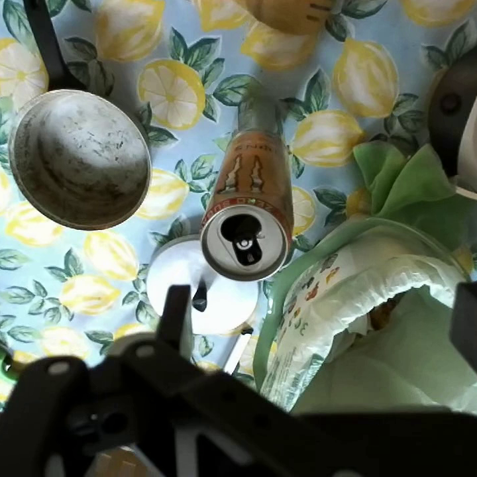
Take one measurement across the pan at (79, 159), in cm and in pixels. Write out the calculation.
Real size ≈ 12.3 cm
Edges: (9, 160), (95, 94)
Size in pixels = √((95 − 9)² + (160 − 94)²) = 108 px
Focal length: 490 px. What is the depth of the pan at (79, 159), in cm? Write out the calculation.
Distance from the camera = focal length × real size / size in pixels = 490 × 12.3 / 108 = 55.8 cm
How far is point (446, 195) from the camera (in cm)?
53.5
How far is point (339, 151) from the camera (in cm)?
57.7
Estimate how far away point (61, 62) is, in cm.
50.5
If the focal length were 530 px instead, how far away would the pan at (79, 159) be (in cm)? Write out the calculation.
Distance from the camera = focal length × real size / size in pixels = 530 × 12.3 / 108 = 60.4 cm
